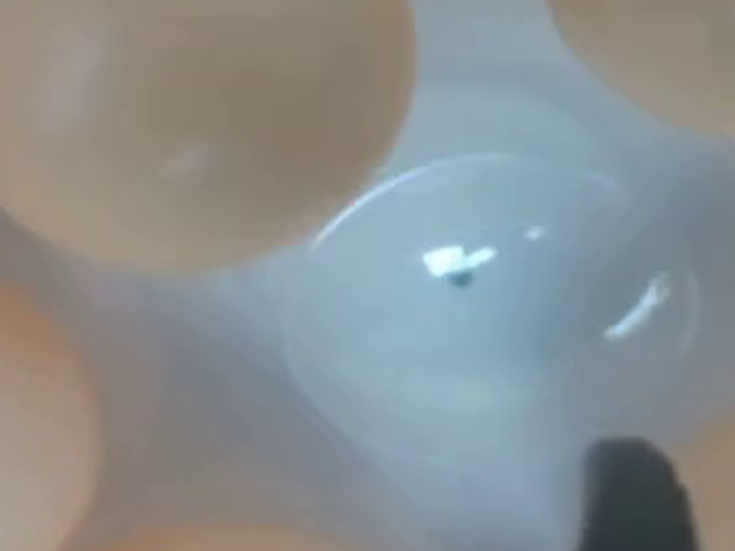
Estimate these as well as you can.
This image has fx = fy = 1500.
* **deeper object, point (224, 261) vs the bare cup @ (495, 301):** The bare cup @ (495, 301)
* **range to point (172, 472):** 18.9 centimetres
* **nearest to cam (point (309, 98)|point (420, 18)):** Point (309, 98)
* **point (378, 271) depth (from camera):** 18.3 centimetres
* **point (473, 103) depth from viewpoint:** 18.0 centimetres
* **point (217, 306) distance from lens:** 18.5 centimetres
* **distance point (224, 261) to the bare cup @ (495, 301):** 4.2 centimetres
